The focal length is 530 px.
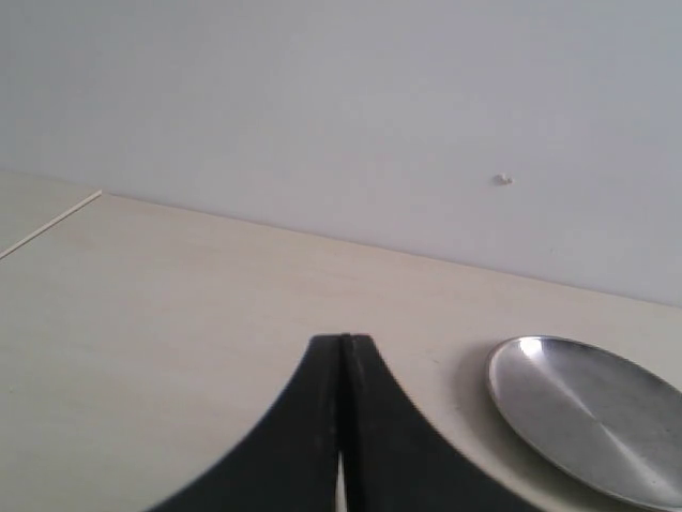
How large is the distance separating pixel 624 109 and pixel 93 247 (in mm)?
616

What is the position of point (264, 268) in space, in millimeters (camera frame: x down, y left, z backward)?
(14, 88, -613)

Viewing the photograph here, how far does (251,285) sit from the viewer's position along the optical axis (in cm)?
57.4

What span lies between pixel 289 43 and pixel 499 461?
479mm

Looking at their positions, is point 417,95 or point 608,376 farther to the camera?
point 417,95

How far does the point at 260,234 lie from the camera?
0.694 metres

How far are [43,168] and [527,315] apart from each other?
656 millimetres

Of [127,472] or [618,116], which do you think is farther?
[618,116]

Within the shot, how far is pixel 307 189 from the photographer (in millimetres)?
688

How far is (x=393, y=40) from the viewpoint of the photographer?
0.587m

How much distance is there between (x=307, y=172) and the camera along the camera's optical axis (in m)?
0.677

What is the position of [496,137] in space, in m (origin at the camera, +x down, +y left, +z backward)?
(-0.142, -0.186, -0.628)

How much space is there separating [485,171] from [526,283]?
16.1 cm

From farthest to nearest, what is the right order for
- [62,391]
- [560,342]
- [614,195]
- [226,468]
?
[614,195] → [560,342] → [62,391] → [226,468]

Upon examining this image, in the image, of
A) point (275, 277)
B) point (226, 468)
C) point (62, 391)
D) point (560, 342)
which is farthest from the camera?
point (275, 277)

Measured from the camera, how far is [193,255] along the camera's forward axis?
24.01 inches

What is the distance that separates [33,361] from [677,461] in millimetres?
519

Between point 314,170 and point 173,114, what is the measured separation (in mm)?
189

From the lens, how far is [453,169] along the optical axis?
2.142 ft

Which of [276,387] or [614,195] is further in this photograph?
[614,195]

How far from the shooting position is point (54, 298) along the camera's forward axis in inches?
19.50

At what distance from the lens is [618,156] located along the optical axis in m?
0.623

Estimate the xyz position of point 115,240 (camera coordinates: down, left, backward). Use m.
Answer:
(-0.018, 0.261, -0.612)
